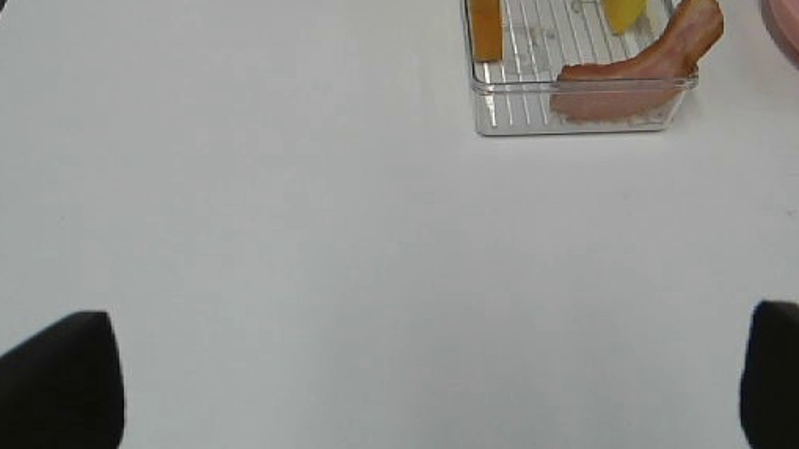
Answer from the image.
claw tip to the bacon strip located at column 694, row 27 distance ... 0.379 m
